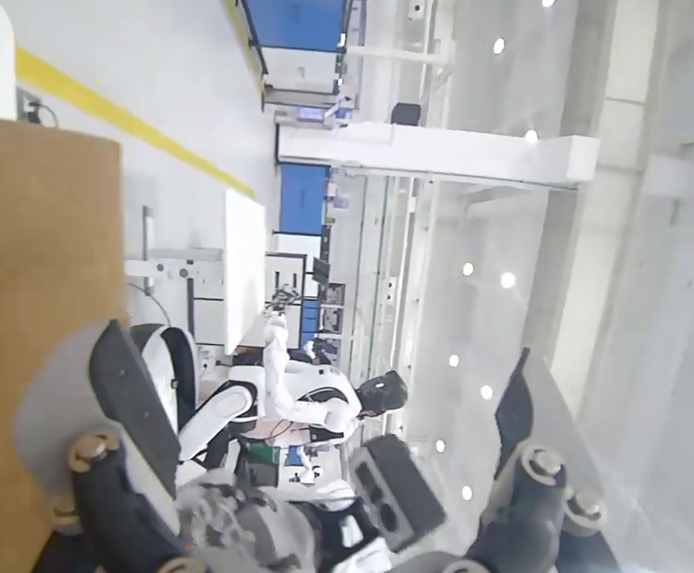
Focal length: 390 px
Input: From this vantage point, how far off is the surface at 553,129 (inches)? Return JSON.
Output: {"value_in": 201.1}
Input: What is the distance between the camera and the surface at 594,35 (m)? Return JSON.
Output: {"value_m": 4.560}
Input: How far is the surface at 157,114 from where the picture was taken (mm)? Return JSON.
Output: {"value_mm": 2246}
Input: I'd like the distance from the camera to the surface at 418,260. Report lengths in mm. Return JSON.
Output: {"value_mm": 6915}
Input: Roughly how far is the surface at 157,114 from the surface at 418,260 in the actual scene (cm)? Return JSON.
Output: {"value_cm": 524.9}
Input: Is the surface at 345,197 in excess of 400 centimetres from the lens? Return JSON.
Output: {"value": true}
